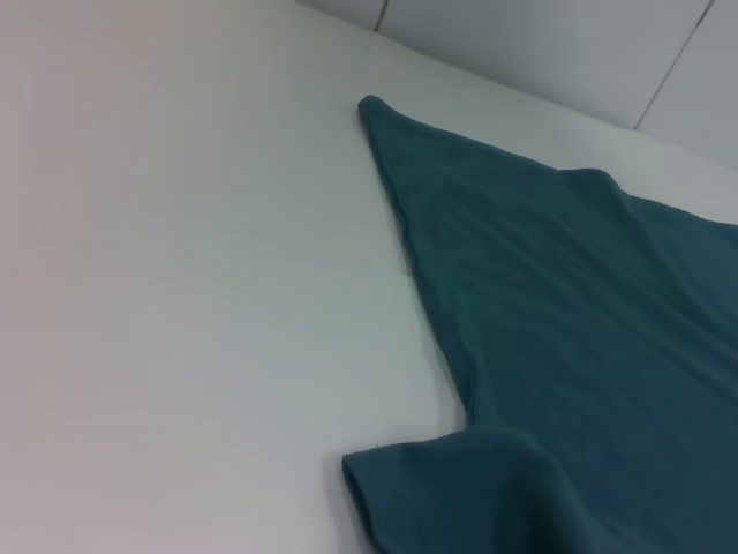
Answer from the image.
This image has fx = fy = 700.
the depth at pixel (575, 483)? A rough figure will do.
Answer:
Close to 0.29 meters.
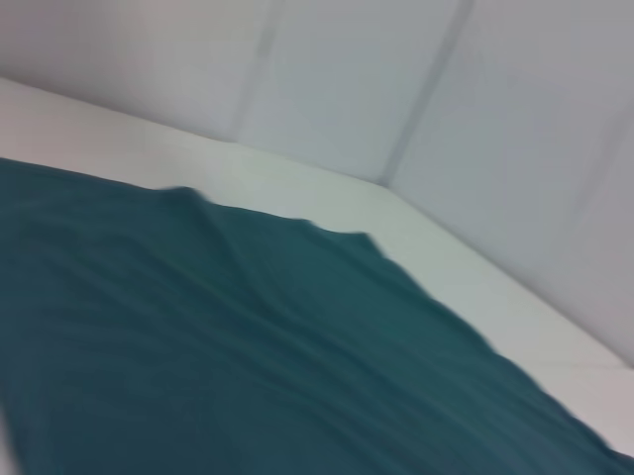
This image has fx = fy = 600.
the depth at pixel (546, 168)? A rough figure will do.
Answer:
Close to 1.04 meters.
